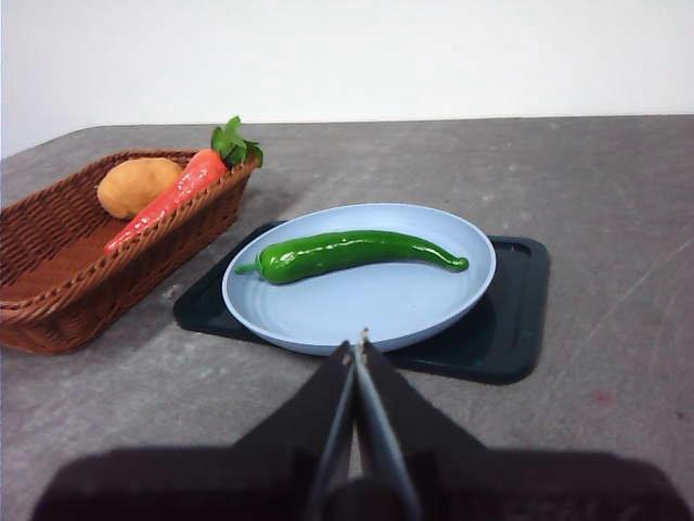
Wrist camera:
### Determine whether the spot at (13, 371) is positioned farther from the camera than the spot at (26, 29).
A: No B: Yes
A

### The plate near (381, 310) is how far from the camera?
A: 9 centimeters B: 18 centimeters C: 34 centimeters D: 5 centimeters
C

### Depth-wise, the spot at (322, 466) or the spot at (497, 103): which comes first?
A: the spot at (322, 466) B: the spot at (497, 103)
A

